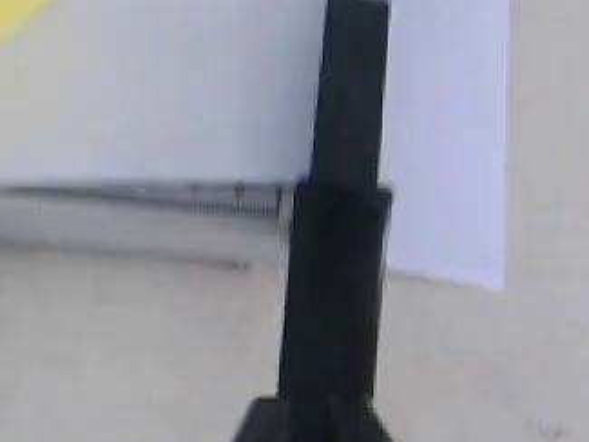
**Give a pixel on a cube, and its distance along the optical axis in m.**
Not in view.

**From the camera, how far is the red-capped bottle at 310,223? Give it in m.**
No red-capped bottle visible.

